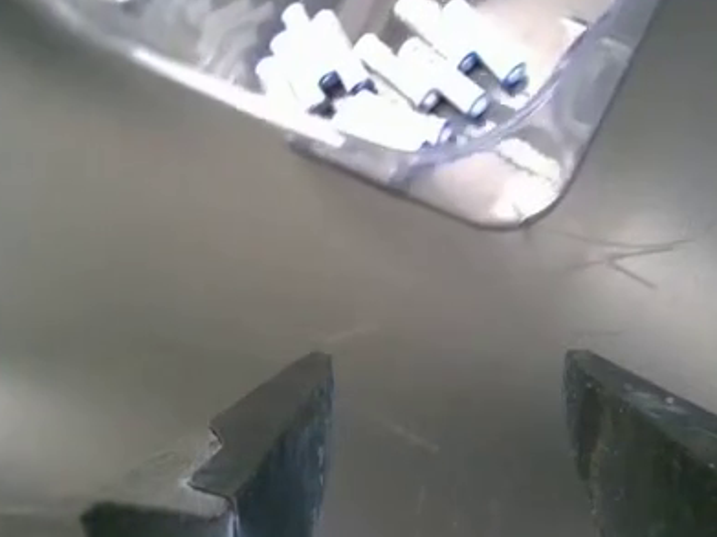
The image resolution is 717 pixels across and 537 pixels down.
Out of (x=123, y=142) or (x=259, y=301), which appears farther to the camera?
(x=123, y=142)

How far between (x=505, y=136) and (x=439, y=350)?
0.091 metres

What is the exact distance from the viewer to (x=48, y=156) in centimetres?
34.6

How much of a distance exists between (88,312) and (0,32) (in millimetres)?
210

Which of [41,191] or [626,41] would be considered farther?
[41,191]

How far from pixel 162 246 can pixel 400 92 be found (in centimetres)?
13.9

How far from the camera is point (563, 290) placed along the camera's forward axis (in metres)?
0.220

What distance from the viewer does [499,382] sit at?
0.222 m

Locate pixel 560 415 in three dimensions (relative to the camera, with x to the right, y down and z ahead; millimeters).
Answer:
(73, 53, 211)

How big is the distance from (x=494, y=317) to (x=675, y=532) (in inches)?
6.26

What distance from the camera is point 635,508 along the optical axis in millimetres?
80

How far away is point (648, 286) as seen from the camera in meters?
0.208

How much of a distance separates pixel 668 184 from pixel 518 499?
128mm

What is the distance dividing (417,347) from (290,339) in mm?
58

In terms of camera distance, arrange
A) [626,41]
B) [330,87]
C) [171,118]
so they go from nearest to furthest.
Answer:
[626,41], [330,87], [171,118]

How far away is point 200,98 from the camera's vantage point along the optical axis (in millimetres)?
309

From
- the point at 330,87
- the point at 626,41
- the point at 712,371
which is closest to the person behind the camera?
the point at 712,371

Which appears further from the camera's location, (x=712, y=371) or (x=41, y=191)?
(x=41, y=191)

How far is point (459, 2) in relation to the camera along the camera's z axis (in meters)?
0.256

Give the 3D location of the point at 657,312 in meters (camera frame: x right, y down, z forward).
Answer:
(0.106, 0.016, 0.206)

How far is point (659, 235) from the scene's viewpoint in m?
0.210

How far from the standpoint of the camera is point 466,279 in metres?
0.236

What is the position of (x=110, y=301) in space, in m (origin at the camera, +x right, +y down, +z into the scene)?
(-0.125, 0.017, 0.306)
